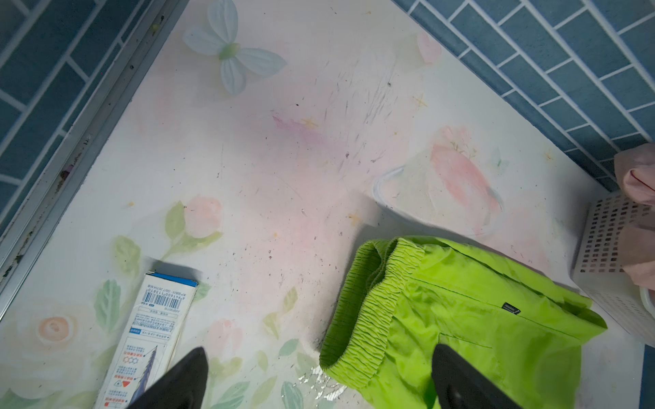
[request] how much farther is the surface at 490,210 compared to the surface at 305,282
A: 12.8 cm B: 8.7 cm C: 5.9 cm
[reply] A
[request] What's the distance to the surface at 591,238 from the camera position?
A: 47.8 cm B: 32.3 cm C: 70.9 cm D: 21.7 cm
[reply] A
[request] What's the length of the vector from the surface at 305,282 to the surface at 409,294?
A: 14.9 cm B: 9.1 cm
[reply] A
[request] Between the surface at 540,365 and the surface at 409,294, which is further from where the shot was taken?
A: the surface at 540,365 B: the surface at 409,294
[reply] A
